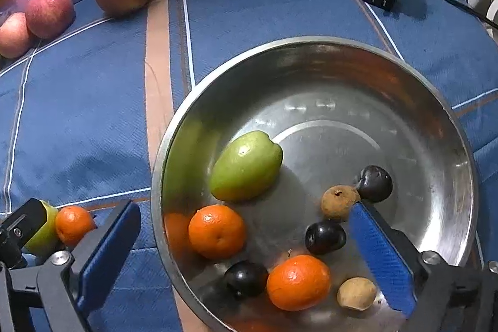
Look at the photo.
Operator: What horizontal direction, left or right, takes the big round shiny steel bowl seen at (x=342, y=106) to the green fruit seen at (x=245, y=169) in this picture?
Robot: left
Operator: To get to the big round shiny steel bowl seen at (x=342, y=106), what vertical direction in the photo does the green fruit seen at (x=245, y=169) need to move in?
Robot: up
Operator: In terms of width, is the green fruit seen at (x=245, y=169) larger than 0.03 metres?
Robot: yes
